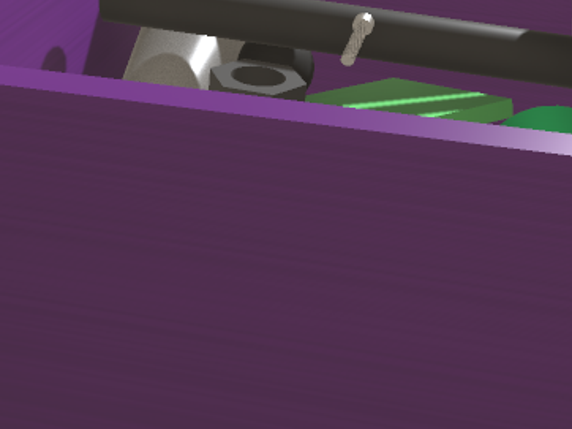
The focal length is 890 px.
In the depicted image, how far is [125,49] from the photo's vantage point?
0.510 metres

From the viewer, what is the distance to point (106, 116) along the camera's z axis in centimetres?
23.3

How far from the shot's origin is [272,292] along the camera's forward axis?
25.2 cm

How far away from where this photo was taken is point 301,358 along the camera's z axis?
0.263m

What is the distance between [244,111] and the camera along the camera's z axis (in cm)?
22.5

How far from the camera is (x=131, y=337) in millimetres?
274

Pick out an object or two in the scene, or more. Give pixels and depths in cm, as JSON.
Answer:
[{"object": "hammer", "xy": [380, 43], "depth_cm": 40.7}]

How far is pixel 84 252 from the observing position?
260 mm

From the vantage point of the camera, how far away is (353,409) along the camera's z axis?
0.269 meters
